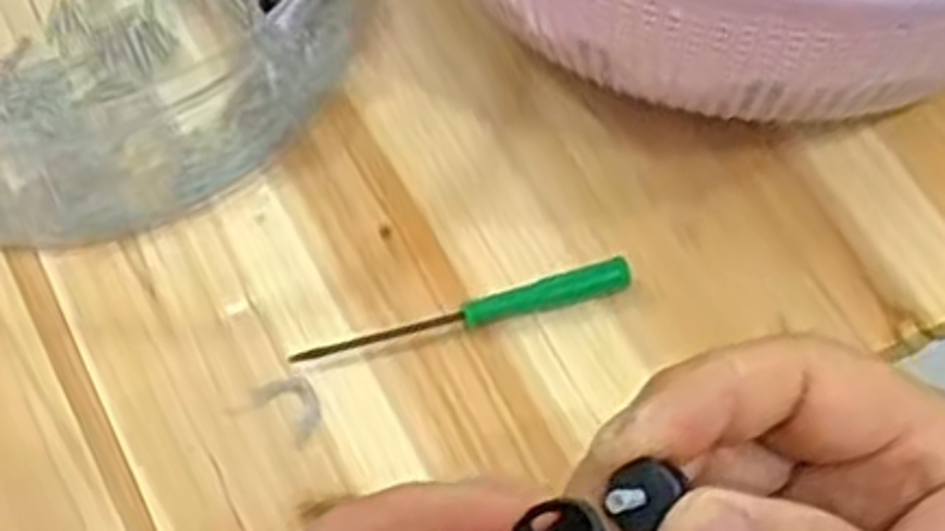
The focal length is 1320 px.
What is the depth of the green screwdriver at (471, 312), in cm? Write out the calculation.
Opposite edges: (290, 364), (631, 269)
True size parallel to the image plane ≈ 10.0 cm
Apparent size = sqrt((631 - 290)^2 + (364 - 269)^2) = 354 px
Distance = focal length * true size / apparent size = 1320 * 10.0 / 354 = 37.3 cm
